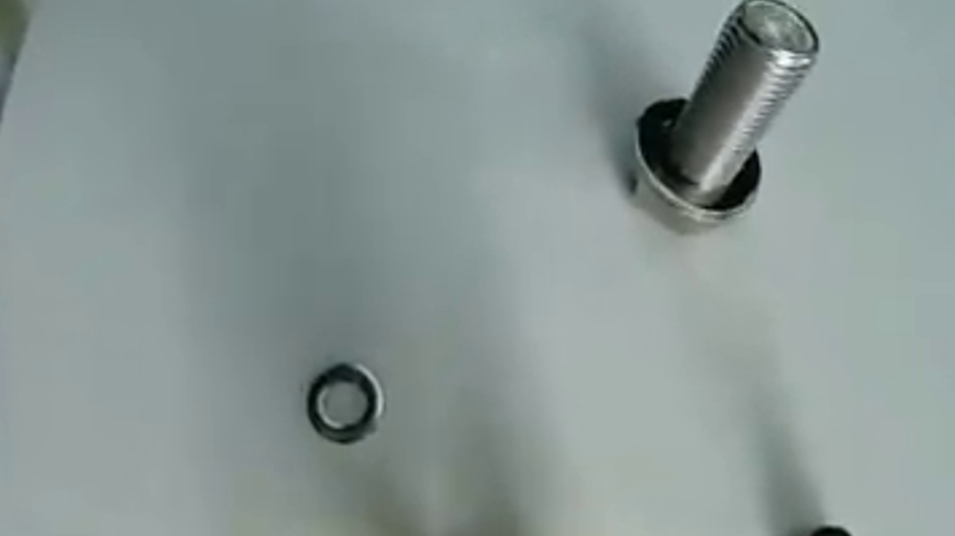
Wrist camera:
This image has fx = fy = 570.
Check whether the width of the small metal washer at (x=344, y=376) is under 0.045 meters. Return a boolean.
True

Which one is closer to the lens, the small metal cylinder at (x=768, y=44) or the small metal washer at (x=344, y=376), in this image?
Looks like the small metal cylinder.

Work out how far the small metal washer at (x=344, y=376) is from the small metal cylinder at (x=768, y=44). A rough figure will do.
Around 0.12 meters.

